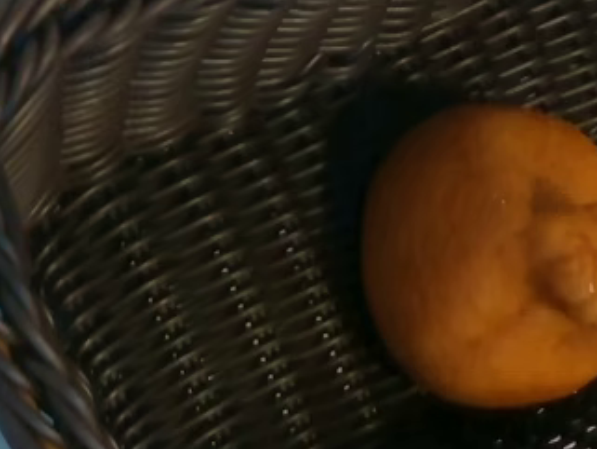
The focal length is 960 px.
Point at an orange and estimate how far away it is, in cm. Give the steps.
Position in the image: (510, 256)
Opposite edges: (433, 118), (571, 394)
Size in the image = sqrt((571 - 433)^2 + (394 - 118)^2) = 309 px
Real size ≈ 10.1 cm
Distance from the camera = focal length * real size / size in the image = 960 * 10.1 / 309 = 31.4 cm
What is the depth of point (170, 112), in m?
0.280
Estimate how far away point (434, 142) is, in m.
0.305
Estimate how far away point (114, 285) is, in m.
0.288
